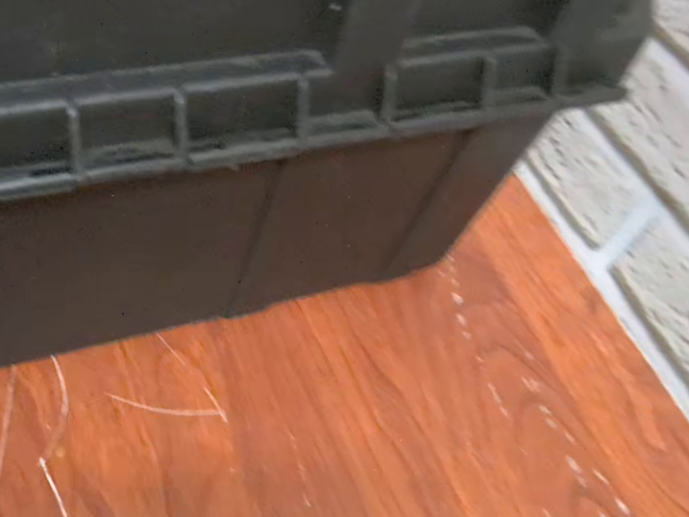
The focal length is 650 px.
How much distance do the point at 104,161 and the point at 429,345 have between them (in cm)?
18.6

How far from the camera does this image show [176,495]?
0.670 feet

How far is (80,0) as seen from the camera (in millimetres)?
126

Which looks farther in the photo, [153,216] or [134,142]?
[153,216]

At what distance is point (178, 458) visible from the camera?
0.697 feet

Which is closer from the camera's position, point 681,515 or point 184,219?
point 184,219

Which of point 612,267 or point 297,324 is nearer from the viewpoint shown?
point 297,324

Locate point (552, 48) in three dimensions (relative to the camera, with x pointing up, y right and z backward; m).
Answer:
(0.054, 0.054, -0.215)

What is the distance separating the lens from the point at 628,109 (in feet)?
1.225

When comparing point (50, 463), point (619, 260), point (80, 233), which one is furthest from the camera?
point (619, 260)

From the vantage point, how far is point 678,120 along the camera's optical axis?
13.91 inches

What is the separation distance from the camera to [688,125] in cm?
35.0

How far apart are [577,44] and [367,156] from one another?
6.6 centimetres

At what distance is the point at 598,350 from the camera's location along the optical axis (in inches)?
13.53

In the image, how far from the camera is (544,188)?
42.7cm

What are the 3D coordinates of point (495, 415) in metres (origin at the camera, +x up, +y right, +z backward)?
(-0.061, 0.058, -0.289)

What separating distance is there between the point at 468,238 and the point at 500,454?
0.375 ft

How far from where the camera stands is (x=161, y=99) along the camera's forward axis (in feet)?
0.479

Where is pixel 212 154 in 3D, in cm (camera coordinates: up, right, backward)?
(2.3, -3.2, -15.7)

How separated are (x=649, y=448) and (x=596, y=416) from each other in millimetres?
24

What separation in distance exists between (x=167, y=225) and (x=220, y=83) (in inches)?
1.80

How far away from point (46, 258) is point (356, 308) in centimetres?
15.4

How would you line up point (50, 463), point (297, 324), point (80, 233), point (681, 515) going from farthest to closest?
point (681, 515)
point (297, 324)
point (50, 463)
point (80, 233)
